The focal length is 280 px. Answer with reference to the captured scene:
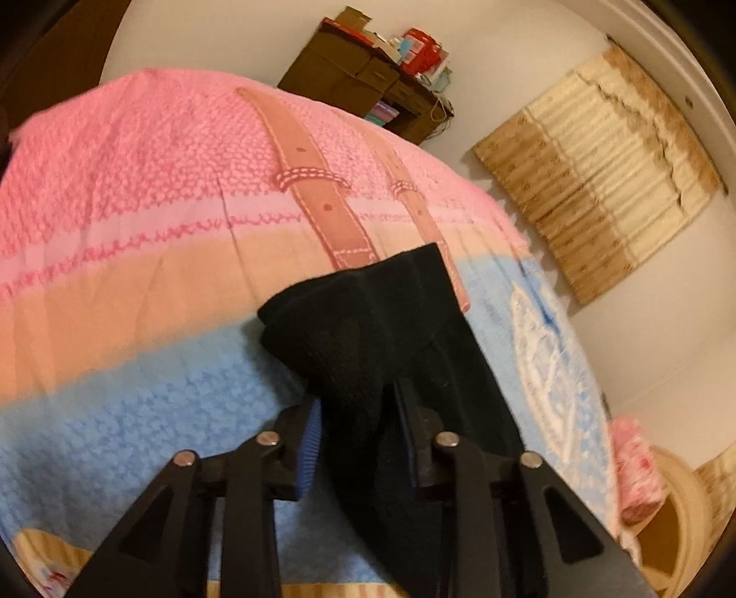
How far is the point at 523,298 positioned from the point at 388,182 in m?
0.337

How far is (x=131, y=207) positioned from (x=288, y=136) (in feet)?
0.428

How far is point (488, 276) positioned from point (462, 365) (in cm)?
20.5

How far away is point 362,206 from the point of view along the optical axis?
0.651 feet

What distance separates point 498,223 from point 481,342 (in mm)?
463

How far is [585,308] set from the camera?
1.627 m

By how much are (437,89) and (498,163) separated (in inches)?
32.37

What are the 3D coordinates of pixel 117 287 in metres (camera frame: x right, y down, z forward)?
(-0.101, -0.011, 0.085)

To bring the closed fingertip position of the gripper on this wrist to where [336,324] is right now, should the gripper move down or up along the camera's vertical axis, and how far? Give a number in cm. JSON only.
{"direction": "up", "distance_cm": 3.1}

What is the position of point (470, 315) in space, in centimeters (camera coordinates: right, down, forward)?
(10.6, 0.1, 25.6)

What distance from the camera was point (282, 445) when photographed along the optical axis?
0.076 meters

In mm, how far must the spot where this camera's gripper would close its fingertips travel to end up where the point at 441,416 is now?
50

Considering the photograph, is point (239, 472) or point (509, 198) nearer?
point (239, 472)

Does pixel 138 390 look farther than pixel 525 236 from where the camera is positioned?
No

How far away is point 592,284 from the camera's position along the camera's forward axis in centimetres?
151.5

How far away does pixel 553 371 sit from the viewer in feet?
1.311

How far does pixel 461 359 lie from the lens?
172mm

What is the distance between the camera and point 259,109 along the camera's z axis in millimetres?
177

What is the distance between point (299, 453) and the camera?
0.073 metres

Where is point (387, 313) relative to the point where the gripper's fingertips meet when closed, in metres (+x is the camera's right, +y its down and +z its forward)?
(0.014, -0.035, 0.010)

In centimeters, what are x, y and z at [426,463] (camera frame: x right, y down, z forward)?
(1.9, 4.2, 7.0)

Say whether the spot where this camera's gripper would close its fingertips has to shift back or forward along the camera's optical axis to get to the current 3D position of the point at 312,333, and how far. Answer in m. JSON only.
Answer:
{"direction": "back", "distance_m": 0.026}

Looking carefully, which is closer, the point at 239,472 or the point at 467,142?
the point at 239,472

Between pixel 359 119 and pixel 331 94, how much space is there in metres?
1.308

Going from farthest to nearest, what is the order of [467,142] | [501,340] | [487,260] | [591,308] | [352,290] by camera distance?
1. [467,142]
2. [591,308]
3. [487,260]
4. [501,340]
5. [352,290]

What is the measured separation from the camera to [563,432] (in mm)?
326

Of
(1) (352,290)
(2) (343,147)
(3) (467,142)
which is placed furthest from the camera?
(3) (467,142)
